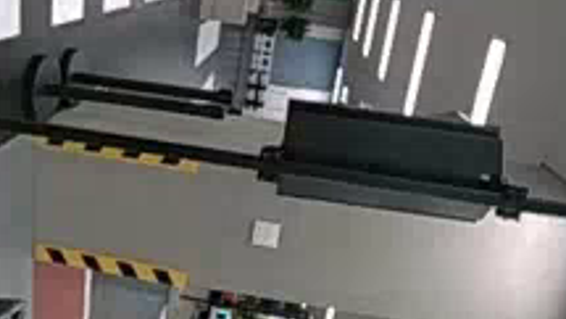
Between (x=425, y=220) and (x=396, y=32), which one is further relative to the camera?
(x=396, y=32)

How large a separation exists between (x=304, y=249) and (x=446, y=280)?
68.9 centimetres

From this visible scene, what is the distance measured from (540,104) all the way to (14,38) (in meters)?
3.01

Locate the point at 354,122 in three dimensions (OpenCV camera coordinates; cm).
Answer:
(22.8, -12.3, 190.5)

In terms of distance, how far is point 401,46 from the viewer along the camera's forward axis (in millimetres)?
7609

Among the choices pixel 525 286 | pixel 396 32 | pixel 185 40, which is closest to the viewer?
pixel 525 286

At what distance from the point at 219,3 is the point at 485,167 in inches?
234.99

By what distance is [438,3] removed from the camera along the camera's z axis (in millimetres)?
6471

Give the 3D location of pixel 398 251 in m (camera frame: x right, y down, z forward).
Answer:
(0.538, 0.434, 2.769)

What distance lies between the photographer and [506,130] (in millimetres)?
4037

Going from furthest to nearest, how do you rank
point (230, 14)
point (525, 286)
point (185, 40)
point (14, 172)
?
point (230, 14)
point (185, 40)
point (525, 286)
point (14, 172)

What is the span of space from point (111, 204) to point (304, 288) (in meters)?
1.03

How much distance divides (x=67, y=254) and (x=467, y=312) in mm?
1996

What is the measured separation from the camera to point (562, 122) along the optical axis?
330.9 centimetres

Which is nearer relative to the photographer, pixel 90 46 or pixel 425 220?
pixel 425 220

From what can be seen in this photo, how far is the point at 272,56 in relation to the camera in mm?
11146

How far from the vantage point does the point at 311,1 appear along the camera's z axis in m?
11.21

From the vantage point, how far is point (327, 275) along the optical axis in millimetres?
2824

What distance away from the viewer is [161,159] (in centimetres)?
266.9

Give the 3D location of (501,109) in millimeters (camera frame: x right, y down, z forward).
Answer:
(1545, -362, 4202)

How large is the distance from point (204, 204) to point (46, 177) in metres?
0.79

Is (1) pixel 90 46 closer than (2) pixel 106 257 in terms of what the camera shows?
No

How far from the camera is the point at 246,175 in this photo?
2677mm
